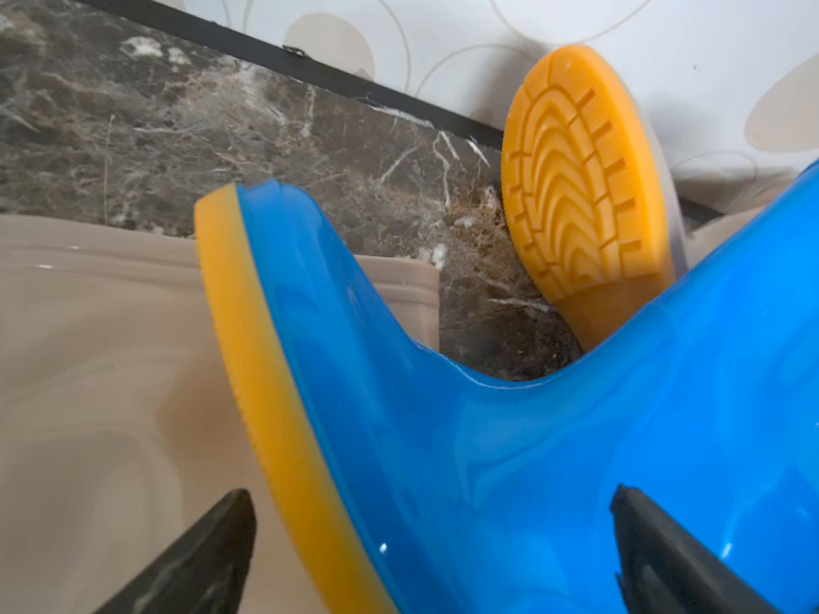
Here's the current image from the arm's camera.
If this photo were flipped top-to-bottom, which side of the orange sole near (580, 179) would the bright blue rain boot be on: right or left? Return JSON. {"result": "right"}
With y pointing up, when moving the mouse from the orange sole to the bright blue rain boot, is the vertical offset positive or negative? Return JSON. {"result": "negative"}
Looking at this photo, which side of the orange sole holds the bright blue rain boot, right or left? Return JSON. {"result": "right"}
